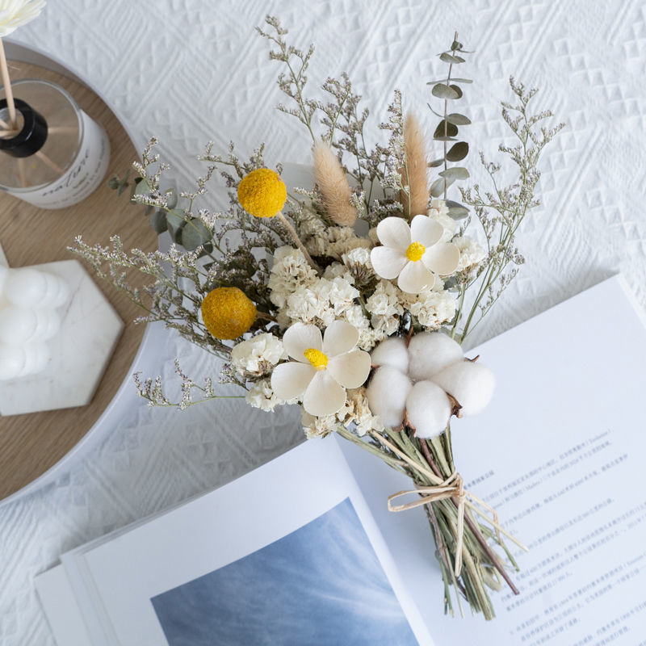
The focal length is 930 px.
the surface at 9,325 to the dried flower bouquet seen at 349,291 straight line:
0.248 m.
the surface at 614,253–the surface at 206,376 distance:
0.315 m.
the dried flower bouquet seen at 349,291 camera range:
0.460 m.
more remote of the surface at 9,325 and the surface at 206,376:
The surface at 206,376.
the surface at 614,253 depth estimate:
0.686 m.
